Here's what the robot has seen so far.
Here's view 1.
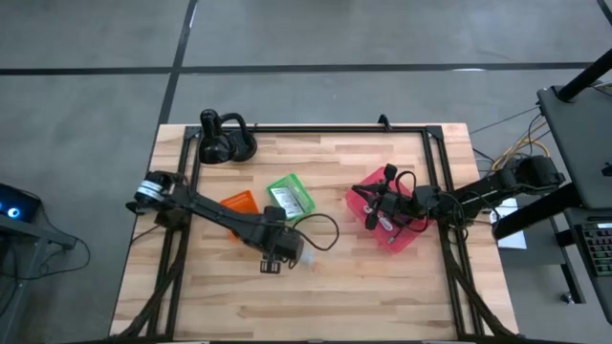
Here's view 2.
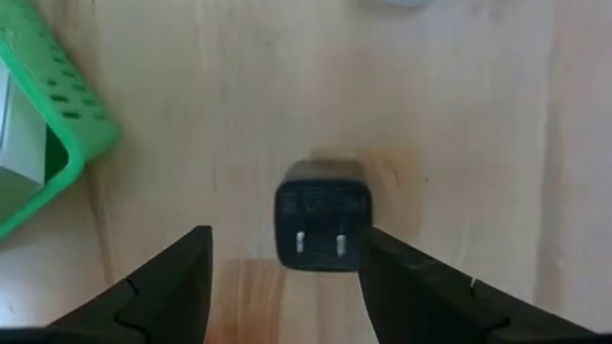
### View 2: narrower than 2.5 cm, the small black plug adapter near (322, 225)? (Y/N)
N

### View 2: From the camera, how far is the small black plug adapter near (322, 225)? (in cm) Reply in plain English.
About 18 cm from the camera.

